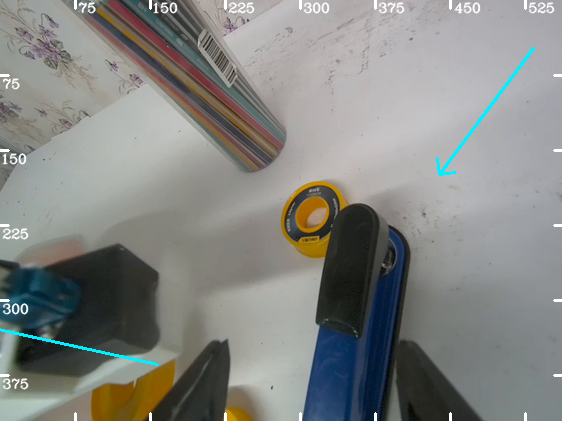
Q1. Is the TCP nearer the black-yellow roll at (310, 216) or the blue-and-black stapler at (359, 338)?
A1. blue-and-black stapler

